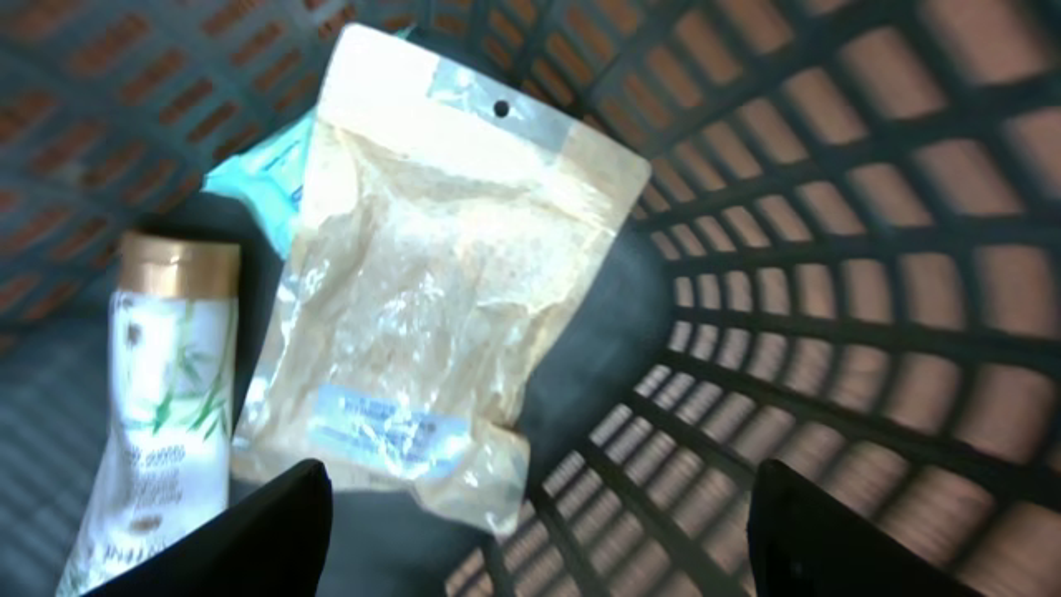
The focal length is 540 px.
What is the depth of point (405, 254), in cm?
26.2
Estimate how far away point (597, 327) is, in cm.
31.5
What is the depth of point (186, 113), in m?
0.21
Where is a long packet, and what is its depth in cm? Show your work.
Pixel: (469, 193)
Endpoints: (365, 490), (500, 84)
Span in pixels = sqrt((500 - 365)^2 + (490 - 84)^2) = 428 px
Actual span: about 21.5 cm
Distance = focal length * actual span / span in pixels = 540 * 21.5 / 428 = 27.1 cm
